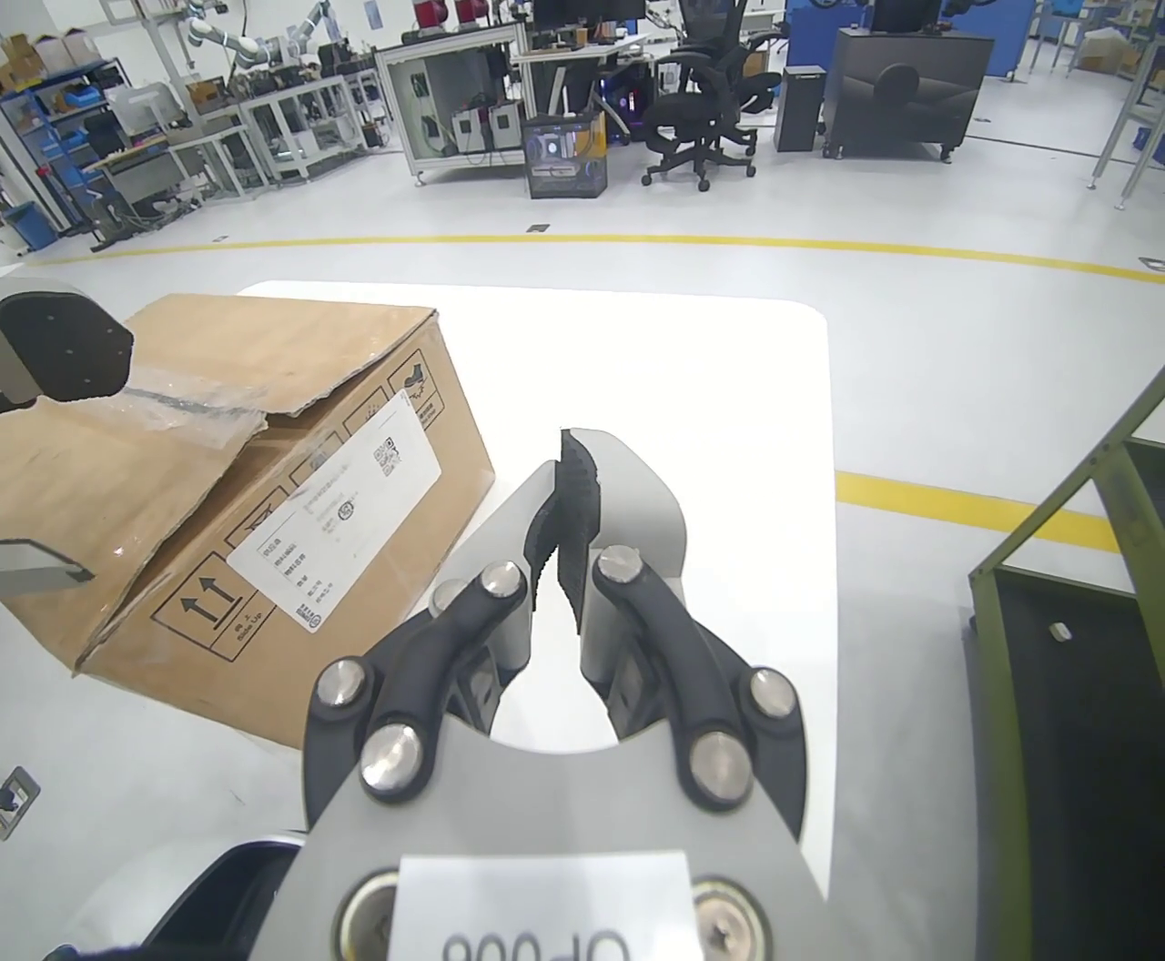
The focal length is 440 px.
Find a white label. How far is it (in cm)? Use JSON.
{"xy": [339, 518], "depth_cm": 24.2}
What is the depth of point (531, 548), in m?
0.100
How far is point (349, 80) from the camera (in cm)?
439.9
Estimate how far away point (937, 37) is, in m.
2.213
